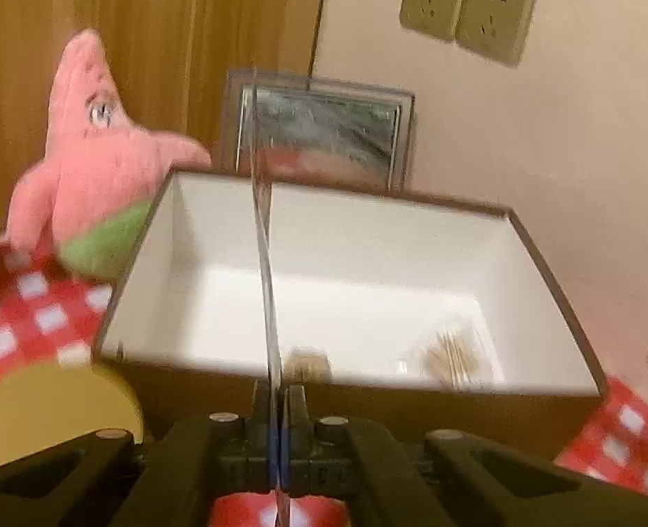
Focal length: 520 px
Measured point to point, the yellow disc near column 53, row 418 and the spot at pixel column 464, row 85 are 53.2 centimeters apart.
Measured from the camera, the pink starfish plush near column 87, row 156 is 43.2 centimeters away.
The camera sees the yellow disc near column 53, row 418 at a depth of 21.0 centimeters.
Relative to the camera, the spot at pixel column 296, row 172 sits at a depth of 59.1 centimeters.
